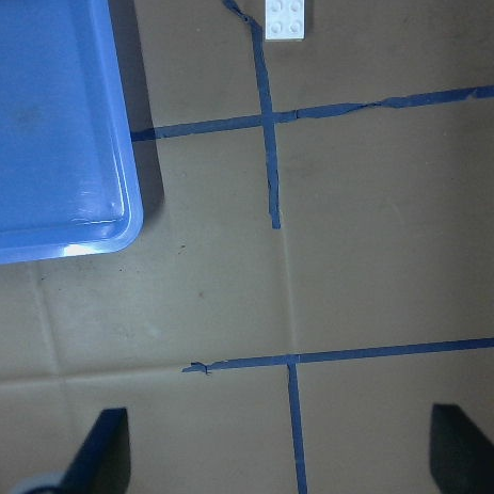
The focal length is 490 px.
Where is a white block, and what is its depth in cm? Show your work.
Position in the image: (284, 19)
Edges: (265, 18), (303, 18)
Size in pixels = 303 - 265 = 38 px
Actual size ~ 3.1 cm
Distance from the camera = focal length * actual size / size in pixels = 490 * 3.1 / 38 = 40.0 cm
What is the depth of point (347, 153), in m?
0.45
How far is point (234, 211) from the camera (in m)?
0.47
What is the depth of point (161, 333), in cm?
50.5
